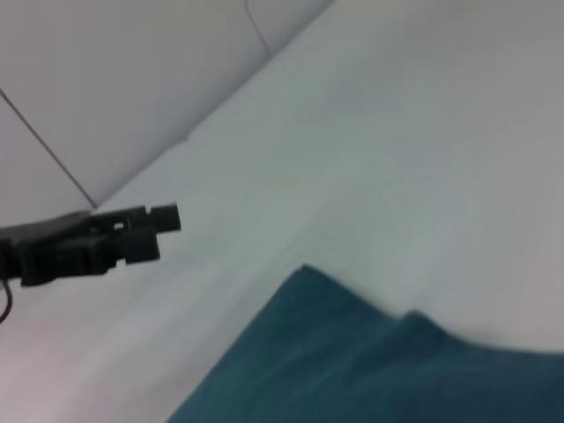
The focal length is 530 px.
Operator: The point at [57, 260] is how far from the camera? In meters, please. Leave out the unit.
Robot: 0.312
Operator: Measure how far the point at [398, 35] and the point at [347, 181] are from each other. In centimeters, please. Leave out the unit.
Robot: 30.7
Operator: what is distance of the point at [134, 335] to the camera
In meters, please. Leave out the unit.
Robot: 0.464
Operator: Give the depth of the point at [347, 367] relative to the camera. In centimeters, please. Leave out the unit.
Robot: 32.3
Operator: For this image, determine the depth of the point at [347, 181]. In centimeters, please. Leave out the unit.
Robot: 48.8
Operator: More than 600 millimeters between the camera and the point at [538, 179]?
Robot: No.
